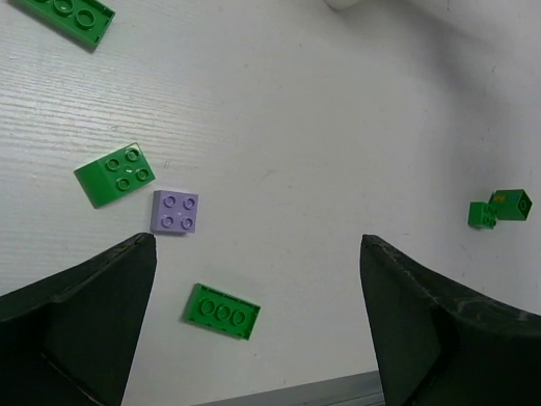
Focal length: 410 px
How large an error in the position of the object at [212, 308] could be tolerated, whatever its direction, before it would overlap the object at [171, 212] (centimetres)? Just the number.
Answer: 4.5
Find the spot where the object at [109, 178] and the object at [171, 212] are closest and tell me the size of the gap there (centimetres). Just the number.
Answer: 1.1
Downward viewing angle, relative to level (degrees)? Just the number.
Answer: 58
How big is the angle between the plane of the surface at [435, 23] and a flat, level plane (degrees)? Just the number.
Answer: 0
